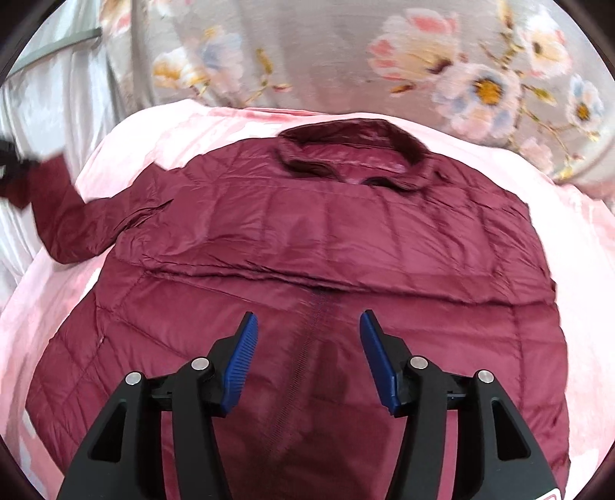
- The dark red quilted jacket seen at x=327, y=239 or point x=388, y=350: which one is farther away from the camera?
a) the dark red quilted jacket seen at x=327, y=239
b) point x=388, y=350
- a) the dark red quilted jacket seen at x=327, y=239
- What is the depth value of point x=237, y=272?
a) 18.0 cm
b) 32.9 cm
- a) 18.0 cm
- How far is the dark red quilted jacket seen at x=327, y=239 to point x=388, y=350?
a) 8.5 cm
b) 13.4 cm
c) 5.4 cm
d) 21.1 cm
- b) 13.4 cm
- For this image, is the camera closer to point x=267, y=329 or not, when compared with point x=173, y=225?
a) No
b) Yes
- b) Yes
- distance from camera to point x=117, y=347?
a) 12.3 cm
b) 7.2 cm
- a) 12.3 cm
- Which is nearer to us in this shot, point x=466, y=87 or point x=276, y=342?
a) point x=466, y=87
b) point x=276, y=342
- b) point x=276, y=342
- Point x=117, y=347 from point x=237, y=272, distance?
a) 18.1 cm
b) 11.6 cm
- b) 11.6 cm
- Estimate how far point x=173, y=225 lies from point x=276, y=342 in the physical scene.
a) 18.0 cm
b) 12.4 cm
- a) 18.0 cm
